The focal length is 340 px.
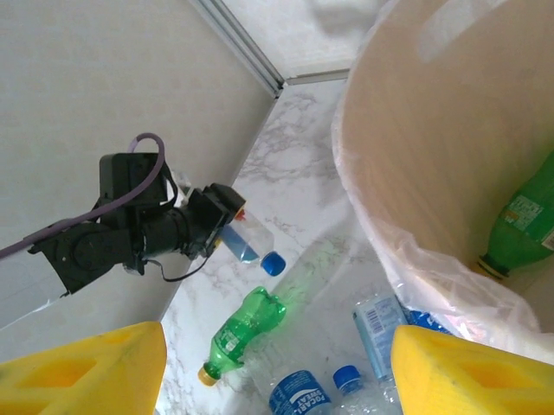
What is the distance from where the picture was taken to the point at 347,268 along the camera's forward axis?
48.6cm

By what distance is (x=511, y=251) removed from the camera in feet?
1.07

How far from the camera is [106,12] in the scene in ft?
1.91

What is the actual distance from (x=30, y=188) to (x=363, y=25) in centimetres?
62.2

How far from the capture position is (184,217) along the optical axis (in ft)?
1.40

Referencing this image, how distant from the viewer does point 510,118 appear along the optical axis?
0.966 feet

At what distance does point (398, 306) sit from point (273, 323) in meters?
0.19

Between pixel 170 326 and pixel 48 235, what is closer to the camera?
pixel 48 235

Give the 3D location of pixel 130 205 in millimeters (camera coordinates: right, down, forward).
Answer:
(-154, -5, 356)

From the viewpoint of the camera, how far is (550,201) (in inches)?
12.00

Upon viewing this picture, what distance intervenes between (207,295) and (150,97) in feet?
1.30

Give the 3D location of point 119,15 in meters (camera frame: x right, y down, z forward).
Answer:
(-0.279, -0.344, 0.596)

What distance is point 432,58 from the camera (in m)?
0.23

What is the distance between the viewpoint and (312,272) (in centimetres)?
51.7

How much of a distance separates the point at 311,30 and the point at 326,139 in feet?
0.73

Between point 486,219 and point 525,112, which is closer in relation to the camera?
point 525,112

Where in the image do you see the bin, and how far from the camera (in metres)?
[415, 130], 0.248 metres

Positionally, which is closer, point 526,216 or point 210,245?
point 526,216
